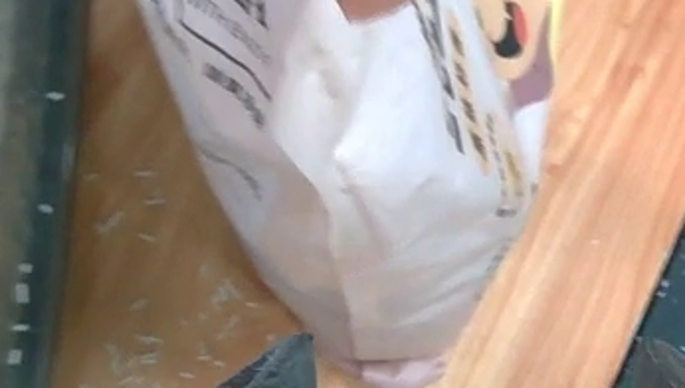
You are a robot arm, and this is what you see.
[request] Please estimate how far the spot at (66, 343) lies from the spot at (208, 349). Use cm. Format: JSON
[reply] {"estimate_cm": 5.4}
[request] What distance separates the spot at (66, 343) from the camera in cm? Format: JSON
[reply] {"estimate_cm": 35.3}
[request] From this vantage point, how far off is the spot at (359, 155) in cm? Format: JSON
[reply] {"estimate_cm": 18.0}
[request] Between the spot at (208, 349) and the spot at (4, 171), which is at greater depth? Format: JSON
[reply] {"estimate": "spot at (208, 349)"}
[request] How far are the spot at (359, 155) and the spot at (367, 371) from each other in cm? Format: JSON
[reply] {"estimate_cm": 19.4}
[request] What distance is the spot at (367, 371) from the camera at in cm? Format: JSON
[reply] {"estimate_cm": 35.6}
